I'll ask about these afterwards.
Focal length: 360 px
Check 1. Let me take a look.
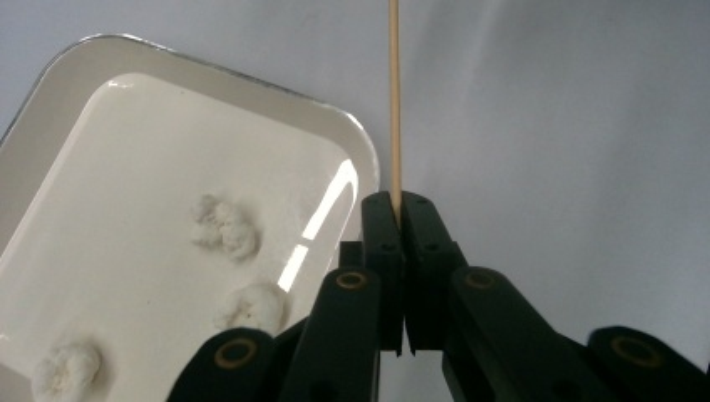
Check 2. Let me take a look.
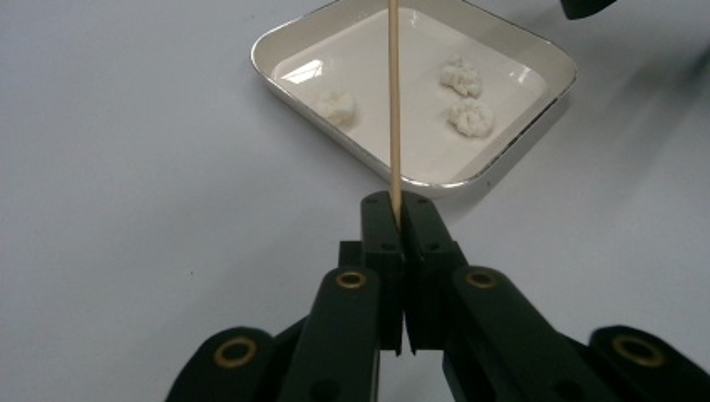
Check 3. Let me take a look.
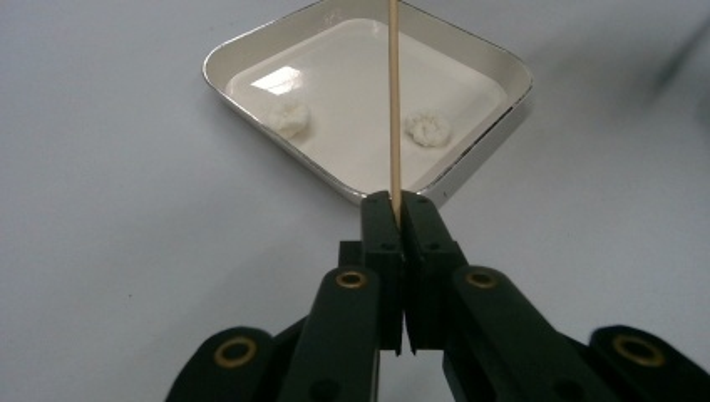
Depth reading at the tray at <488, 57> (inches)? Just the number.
9.1
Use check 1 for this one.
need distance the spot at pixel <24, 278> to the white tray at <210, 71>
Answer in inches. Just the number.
4.6
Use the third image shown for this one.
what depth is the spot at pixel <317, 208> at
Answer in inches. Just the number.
6.7
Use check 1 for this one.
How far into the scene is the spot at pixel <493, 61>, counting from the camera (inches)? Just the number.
6.1
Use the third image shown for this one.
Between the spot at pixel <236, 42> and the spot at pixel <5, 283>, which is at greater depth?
spot at pixel <236, 42>
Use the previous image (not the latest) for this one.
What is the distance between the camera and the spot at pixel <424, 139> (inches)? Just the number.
7.7
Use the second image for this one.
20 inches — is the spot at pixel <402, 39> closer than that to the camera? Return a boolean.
True
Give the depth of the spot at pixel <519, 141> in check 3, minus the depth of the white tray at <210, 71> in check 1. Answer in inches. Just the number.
2.4
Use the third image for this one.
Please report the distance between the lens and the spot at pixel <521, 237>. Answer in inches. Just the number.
6.6
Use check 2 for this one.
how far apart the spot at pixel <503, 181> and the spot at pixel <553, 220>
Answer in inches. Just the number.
1.2
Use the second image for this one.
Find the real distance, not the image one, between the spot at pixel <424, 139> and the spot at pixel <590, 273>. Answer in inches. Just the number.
3.9
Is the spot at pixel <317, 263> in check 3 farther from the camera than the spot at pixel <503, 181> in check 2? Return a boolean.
False
